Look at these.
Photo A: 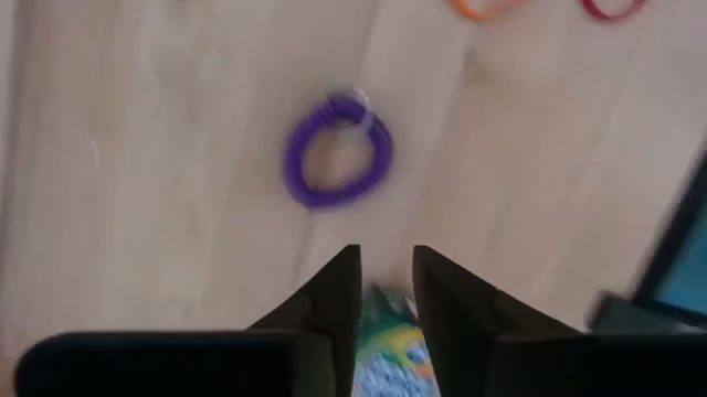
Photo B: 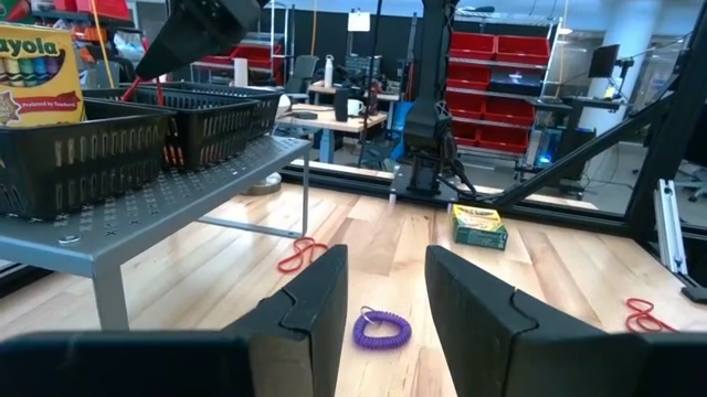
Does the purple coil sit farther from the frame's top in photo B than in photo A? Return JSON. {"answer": "yes"}
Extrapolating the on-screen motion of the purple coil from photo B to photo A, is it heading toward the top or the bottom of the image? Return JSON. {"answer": "the top"}
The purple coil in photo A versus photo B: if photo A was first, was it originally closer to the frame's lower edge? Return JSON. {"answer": "no"}
